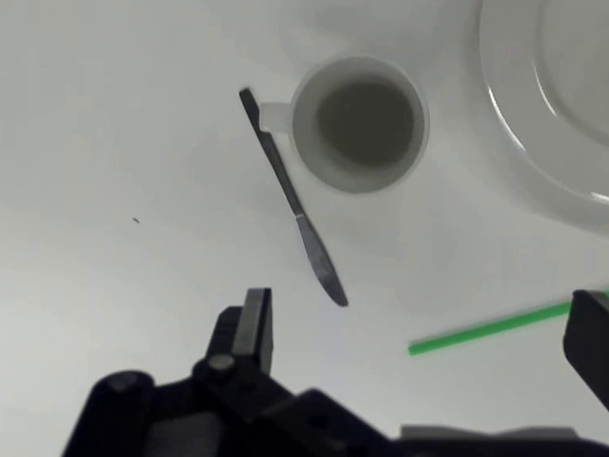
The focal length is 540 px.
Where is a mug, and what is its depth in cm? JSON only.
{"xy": [355, 118], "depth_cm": 42.0}
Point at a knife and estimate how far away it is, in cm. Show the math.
Location: (316, 251)
Endpoints: (246, 88), (338, 304)
Apparent span = √((338 - 246)² + (304 - 88)²) = 235 px
Actual span ≈ 20.1 cm
Distance from the camera = focal length × actual span / apparent span = 540 × 20.1 / 235 = 46.2 cm
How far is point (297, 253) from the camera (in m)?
0.474
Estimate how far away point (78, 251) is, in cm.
52.0
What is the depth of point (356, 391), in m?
0.491
